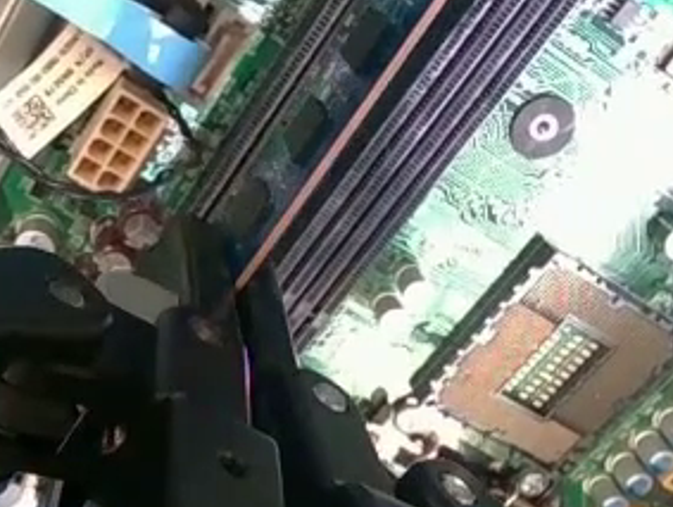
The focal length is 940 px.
When you look at this picture and think about how far things are from the camera, which would you say is nearer, the spot at x=120, y=241 or the spot at x=581, y=389?

The spot at x=120, y=241

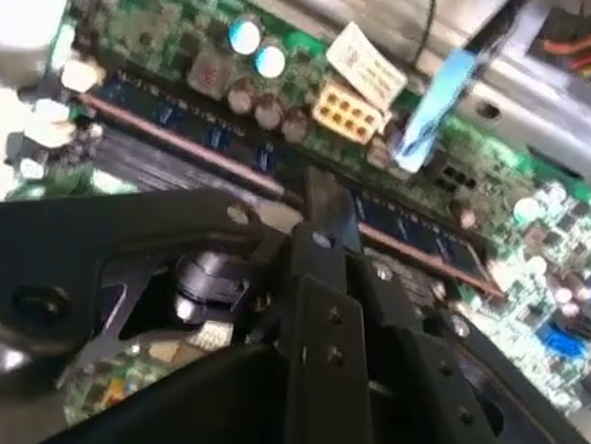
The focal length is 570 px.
When you look at this picture and think about how far things are from the camera, which would you say is nearer, the spot at x=577, y=380 or the spot at x=465, y=175?

The spot at x=465, y=175

